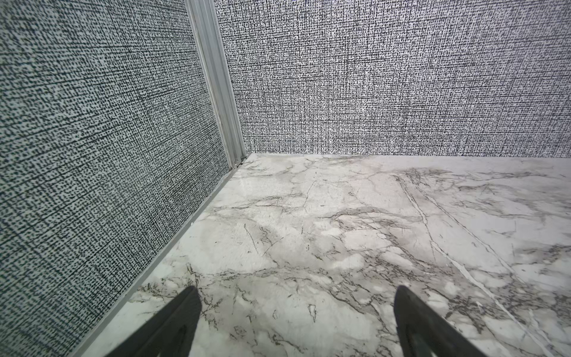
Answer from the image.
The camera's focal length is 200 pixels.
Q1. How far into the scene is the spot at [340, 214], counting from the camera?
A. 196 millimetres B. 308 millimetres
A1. B

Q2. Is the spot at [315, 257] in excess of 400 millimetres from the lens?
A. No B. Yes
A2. A

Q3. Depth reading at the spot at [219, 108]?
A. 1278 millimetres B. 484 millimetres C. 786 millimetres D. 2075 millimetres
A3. B

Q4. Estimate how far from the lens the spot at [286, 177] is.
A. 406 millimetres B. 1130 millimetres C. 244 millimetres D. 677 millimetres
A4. A

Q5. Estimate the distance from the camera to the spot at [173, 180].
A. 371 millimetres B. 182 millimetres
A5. A

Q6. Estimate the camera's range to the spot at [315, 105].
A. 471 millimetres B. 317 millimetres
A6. A

